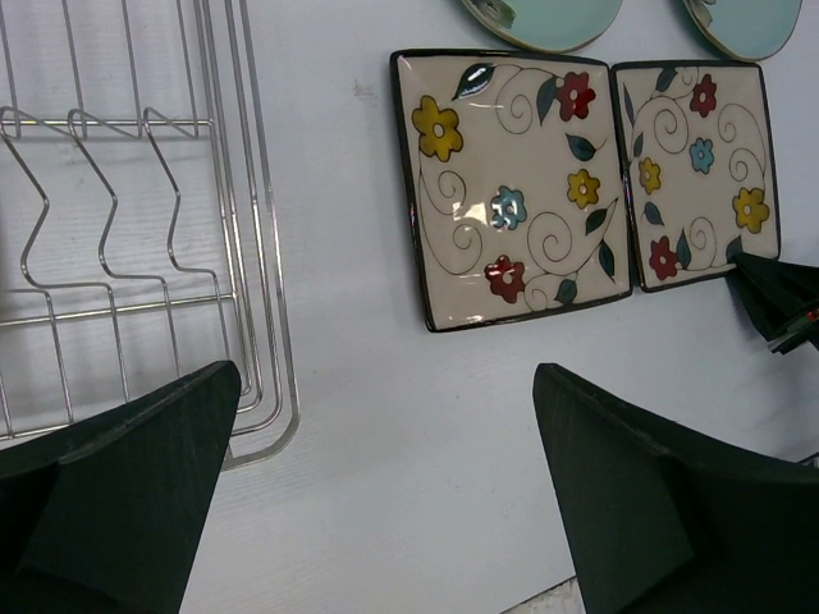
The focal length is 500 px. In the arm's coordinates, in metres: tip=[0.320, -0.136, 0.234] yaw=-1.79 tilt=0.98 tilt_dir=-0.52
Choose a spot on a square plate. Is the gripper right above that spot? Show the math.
Square plate: at (507, 137)
Where the gripper would land: (269, 348)
Error right in the image ≈ 0.179 m
Error up in the image ≈ 0.168 m
Image right, in the arm's axes = (cos(yaw), sin(yaw)) = (cos(-1.79), sin(-1.79)) = (-0.217, -0.976)
Image up, in the arm's axes = (-sin(yaw), cos(yaw)) = (0.976, -0.217)
Move = error right * image right + error up * image up = 0.179 * (-0.217, -0.976) + 0.168 * (0.976, -0.217) = (0.125, -0.211) m
New position = tip + move = (0.320, -0.136) + (0.125, -0.211) = (0.445, -0.347) m
Length of the move = sqrt(0.125^2 + (-0.211)^2) = 0.245 m
Lined up (within 0.02 m)? 0.245 >= 0.02, so no
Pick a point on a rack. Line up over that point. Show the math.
Rack: at (141, 256)
Where the gripper would land: (269, 348)
Error right in the image ≈ -0.081 m
Error up in the image ≈ 0.058 m
Image right, in the arm's axes = (cos(yaw), sin(yaw)) = (cos(-1.79), sin(-1.79)) = (-0.217, -0.976)
Image up, in the arm's axes = (-sin(yaw), cos(yaw)) = (0.976, -0.217)
Move = error right * image right + error up * image up = -0.081 * (-0.217, -0.976) + 0.058 * (0.976, -0.217) = (0.074, 0.066) m
New position = tip + move = (0.320, -0.136) + (0.074, 0.066) = (0.394, -0.070) m
Length of the move = sqrt(0.074^2 + 0.066^2) = 0.099 m
Lined up already (within 0.02 m)? 0.099 >= 0.02, so no
